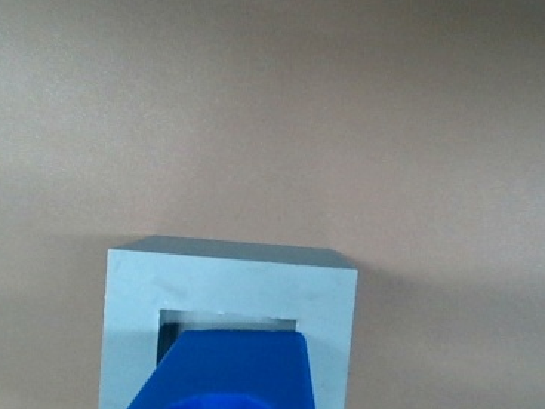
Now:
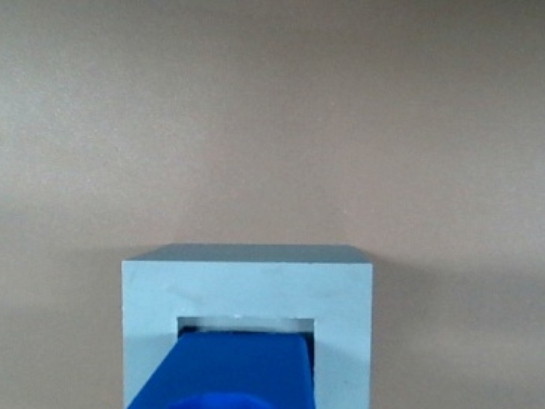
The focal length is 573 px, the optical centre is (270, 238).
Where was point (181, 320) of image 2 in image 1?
[163, 313]
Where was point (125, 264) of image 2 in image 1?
[111, 253]
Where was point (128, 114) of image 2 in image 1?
[118, 101]
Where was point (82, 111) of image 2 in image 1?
[71, 94]
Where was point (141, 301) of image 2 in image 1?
[125, 292]
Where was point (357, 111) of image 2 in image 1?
[348, 117]
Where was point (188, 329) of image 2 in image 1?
[172, 324]
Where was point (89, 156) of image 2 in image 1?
[75, 140]
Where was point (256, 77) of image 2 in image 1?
[251, 75]
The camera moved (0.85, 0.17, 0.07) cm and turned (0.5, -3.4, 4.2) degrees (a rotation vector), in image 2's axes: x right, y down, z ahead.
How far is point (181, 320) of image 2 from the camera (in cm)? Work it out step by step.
Same point in image 1: (163, 313)
Lens distortion: small
Without the rotation = (163, 313) rotated by (-0.5, 3.4, -4.2) degrees = (204, 324)
Disparity in x = 204 − 181 = 23 px
Pixels from centre = 204 − 270 = -66 px
Depth = (focal length × move right − pixels from centre × move ahead) / disparity = (573 × 0.85 − (-66) × 0.07) / 23 = (487.05 − (-4.62)) / 23 = 491.67 / 23 = 21.4 cm
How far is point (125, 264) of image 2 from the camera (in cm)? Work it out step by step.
Same point in image 1: (111, 253)
Lens distortion: small
Without the rotation = (111, 253) rotated by (-0.5, 3.4, -4.2) degrees = (149, 268)
Disparity in x = 149 − 125 = 24 px
Pixels from centre = 149 − 270 = -121 px
Depth = (focal length × move right − pixels from centre × move ahead) / disparity = (573 × 0.85 − (-121) × 0.07) / 24 = (487.05 − (-8.47)) / 24 = 495.52 / 24 = 20.6 cm
